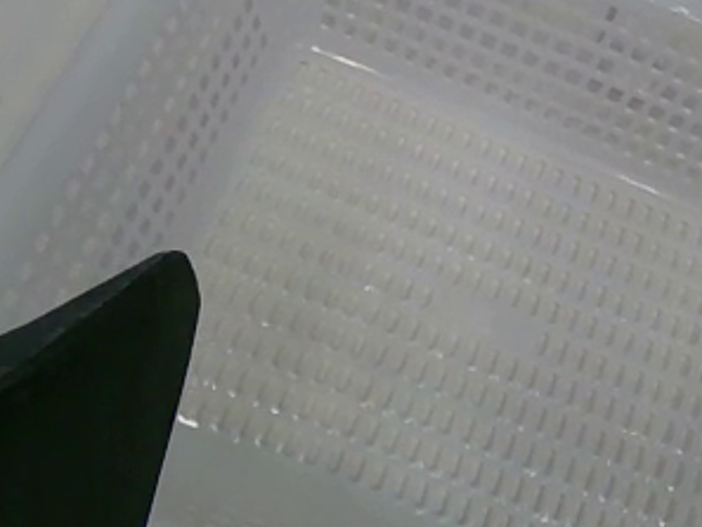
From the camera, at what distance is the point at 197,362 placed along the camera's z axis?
1.322ft

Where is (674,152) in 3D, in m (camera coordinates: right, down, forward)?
(0.151, -0.051, 0.413)

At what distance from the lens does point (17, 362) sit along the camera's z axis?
106 millimetres

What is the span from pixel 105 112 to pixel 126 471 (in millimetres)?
224

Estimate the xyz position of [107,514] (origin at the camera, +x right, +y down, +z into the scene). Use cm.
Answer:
(-3.0, 3.1, 12.3)

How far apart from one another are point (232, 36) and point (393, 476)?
196 millimetres

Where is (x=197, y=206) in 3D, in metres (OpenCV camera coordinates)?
(-0.065, -0.026, 0.413)

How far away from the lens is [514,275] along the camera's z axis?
1.382 feet

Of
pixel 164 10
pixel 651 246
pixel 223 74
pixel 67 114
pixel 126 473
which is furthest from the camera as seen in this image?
pixel 651 246

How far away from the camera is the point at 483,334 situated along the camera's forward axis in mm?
413

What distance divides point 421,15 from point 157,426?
11.79 inches

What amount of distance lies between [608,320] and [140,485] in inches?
12.56

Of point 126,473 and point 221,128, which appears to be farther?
point 221,128

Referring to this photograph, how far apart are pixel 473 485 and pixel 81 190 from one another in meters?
0.197

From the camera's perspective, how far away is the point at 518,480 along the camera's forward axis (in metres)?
0.397

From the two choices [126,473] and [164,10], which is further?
[164,10]

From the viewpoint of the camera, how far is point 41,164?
1.037ft

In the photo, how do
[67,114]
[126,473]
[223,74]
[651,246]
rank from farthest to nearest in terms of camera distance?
[651,246], [223,74], [67,114], [126,473]

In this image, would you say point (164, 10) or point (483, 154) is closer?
point (164, 10)

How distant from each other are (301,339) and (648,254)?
0.167 metres

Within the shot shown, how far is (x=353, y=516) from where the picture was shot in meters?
0.390

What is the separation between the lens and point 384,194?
1.403 feet

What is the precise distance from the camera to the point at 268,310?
16.16 inches
